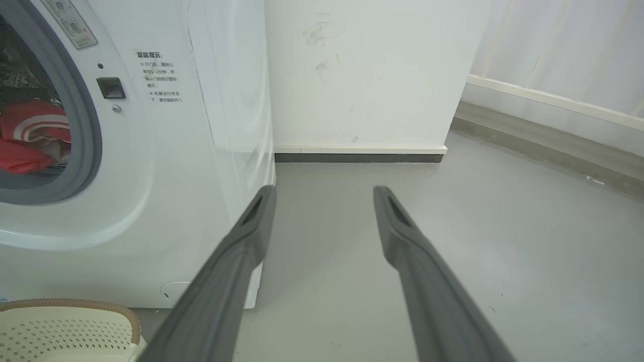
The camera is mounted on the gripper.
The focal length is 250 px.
**Question:** Depth reading at the spot at [291, 37]? Tell me briefly.
**Answer:** Seen from the camera, the spot at [291, 37] lies at a depth of 74.7 centimeters.

**Question:** Depth reading at the spot at [447, 123]? Tell me briefly.
**Answer:** Seen from the camera, the spot at [447, 123] lies at a depth of 91.4 centimeters.

**Question:** Depth reading at the spot at [278, 311]? Tell me briefly.
**Answer:** Seen from the camera, the spot at [278, 311] lies at a depth of 54.3 centimeters.

**Question:** Depth reading at the spot at [144, 53]? Tell me briefly.
**Answer:** Seen from the camera, the spot at [144, 53] lies at a depth of 21.8 centimeters.

